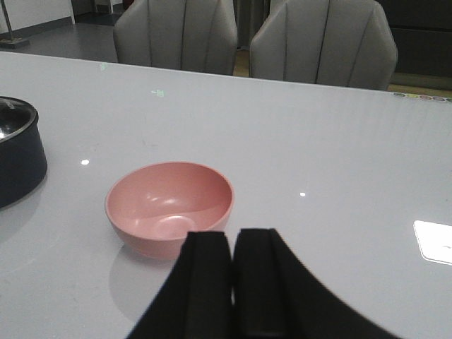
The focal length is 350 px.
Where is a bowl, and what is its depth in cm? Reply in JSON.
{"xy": [165, 200], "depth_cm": 40.7}
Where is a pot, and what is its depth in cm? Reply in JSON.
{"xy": [22, 157], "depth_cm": 42.3}
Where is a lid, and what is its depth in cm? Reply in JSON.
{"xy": [18, 114], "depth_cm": 50.4}
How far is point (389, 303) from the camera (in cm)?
33.2
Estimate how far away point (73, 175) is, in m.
0.49
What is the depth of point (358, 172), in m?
0.52
